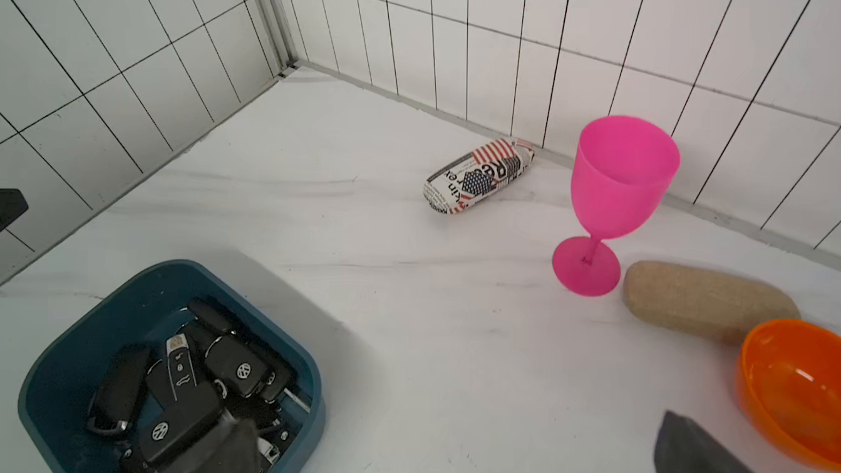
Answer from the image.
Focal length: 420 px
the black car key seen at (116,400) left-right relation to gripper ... Left
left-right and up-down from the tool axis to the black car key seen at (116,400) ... Left by 31 cm, then down by 24 cm
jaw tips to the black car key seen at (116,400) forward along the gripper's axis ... 21 cm
